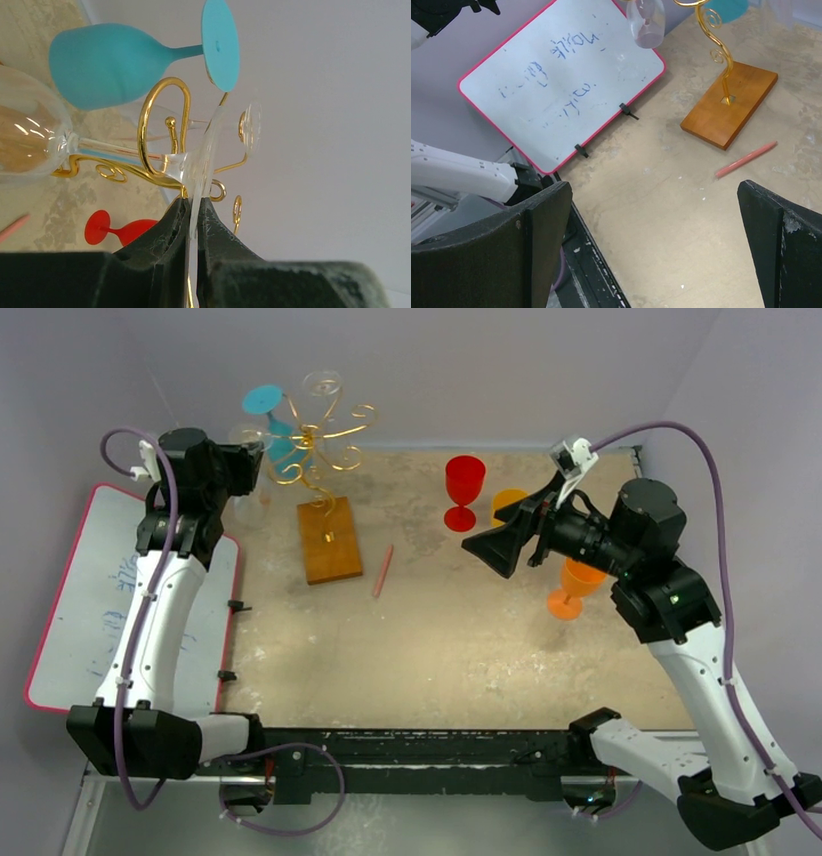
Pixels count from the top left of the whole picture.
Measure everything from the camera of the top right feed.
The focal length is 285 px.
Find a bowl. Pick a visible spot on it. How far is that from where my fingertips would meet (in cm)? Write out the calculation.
Where the fingertips would meet: at (654, 184), depth: about 15.0 cm
Bowl: at (646, 22), depth: about 48.6 cm
Forward = object depth - fingertip depth = 48.6 - 15.0 = 33.6 cm
Right of the fingertips: about -1.7 cm
Down from the fingertips: about -24.6 cm
Straight-line distance = sqrt(forward^2 + right^2 + down^2) = sqrt(33.6^2 + (-1.7)^2 + (-24.6)^2) = 41.7 cm
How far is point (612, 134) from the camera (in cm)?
73.4
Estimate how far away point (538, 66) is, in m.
0.668
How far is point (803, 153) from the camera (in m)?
0.531
